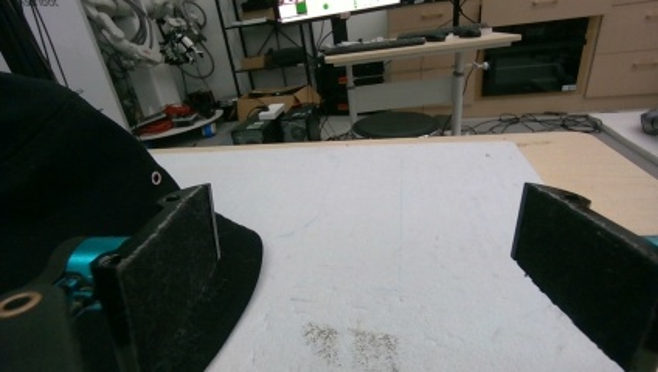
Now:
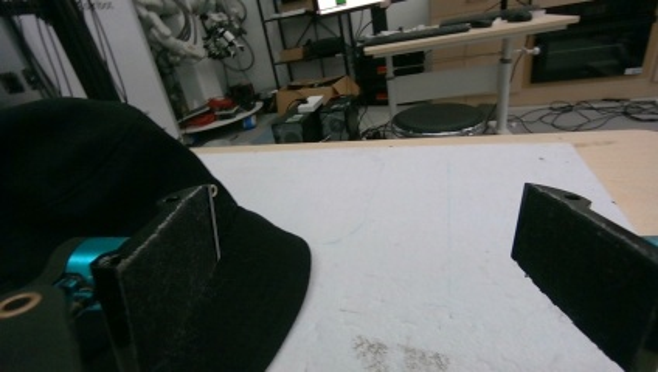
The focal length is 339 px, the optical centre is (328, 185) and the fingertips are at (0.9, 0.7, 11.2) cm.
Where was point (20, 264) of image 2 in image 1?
out of view
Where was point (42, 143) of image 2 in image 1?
out of view
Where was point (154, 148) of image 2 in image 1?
[87, 127]
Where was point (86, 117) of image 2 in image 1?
[8, 91]
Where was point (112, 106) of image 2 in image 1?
[40, 82]
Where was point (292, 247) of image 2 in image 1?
[245, 240]
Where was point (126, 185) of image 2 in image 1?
[54, 166]
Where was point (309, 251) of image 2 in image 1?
[262, 244]
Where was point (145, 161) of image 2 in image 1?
[76, 142]
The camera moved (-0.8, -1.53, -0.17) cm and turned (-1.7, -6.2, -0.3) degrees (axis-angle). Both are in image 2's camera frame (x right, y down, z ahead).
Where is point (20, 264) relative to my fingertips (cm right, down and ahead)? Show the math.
Same point in image 1: out of view, so can't triangulate
Estimated depth ≈ 16.8 cm
Right of the camera ≈ -15.4 cm
Down from the camera ≈ 4.0 cm
Offset = (right, down, depth) - fingertips = (-15.4, 4.0, 16.8) - (0.9, 0.7, 11.2) = (-16.3, 3.3, 5.6) cm
Would the fingertips close on that exact spot? no
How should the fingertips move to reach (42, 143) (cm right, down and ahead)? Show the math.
Same point in image 1: out of view, so can't triangulate
Estimated depth ≈ 17.3 cm
Right of the camera ≈ -14.8 cm
Down from the camera ≈ -2.2 cm
Offset = (right, down, depth) - fingertips = (-14.8, -2.2, 17.3) - (0.9, 0.7, 11.2) = (-15.7, -2.9, 6.1) cm
Would the fingertips close on that exact spot? no
